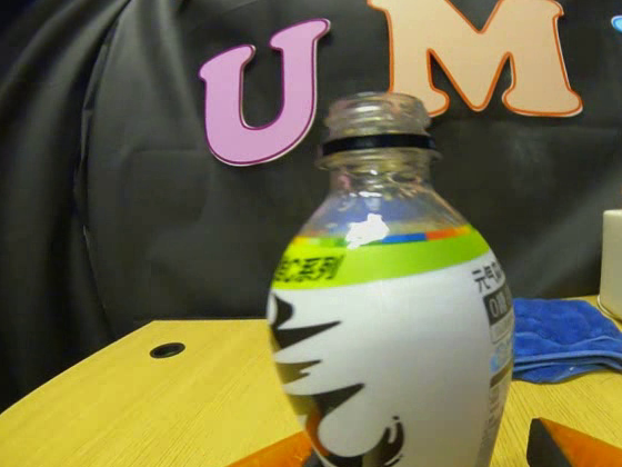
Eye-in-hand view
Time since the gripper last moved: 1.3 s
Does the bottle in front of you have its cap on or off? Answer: The cap is off.
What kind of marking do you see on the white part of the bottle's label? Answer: It has a bold black brushstroke-like design.
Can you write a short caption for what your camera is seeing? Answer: A plastic drink bottle stands in front of a dark curtain decorated with large cut-out letters.
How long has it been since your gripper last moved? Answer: It has been 1.3 seconds since my gripper last moved.
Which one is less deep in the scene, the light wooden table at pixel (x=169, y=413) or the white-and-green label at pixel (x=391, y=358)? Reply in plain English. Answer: Checking the light wooden table at pixel (x=169, y=413) against the white-and-green label at pixel (x=391, y=358), the one with less depth is the white-and-green label.
